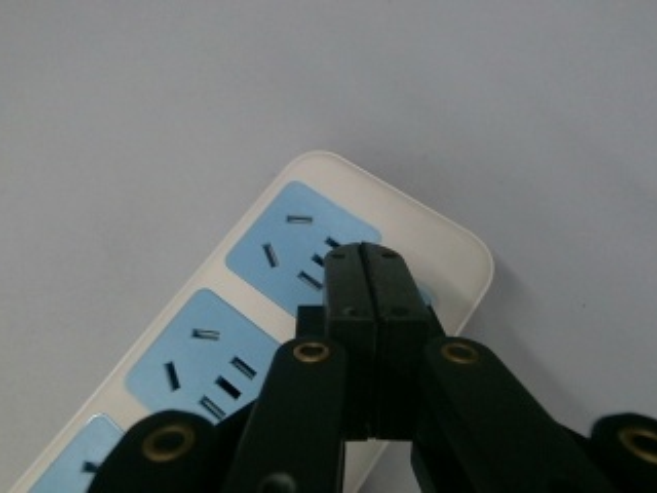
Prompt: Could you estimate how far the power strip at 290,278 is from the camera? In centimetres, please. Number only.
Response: 12.6

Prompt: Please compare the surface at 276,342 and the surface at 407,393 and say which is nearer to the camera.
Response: surface at 407,393

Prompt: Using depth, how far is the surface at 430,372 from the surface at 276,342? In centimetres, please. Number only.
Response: 6.1

